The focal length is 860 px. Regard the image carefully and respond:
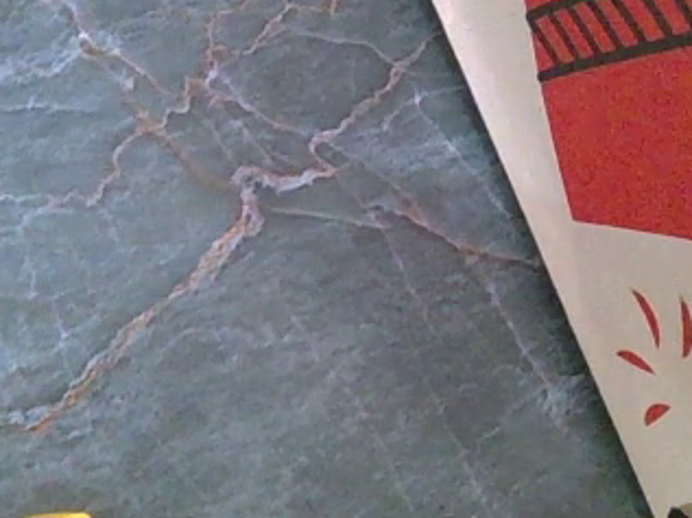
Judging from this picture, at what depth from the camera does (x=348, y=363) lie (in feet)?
0.386

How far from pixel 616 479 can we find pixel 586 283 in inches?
1.19

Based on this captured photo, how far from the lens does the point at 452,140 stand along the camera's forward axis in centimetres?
12.9

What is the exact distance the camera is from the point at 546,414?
0.124 m

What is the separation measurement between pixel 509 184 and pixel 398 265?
0.023m

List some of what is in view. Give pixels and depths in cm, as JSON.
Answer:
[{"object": "tabletop", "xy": [5, 147], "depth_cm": 11.1}]

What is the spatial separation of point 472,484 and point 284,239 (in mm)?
43

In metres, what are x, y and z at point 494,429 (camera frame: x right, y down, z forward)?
(0.021, 0.024, 0.122)

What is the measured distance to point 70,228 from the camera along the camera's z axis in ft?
0.364

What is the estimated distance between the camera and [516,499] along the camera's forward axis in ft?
0.395

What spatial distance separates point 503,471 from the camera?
121mm

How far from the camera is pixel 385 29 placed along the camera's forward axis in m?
0.129

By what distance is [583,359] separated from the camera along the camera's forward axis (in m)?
0.128

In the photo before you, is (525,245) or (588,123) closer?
(588,123)

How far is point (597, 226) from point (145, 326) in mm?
60

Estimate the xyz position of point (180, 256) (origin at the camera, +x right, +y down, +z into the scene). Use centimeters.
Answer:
(-2.2, 0.0, 11.4)
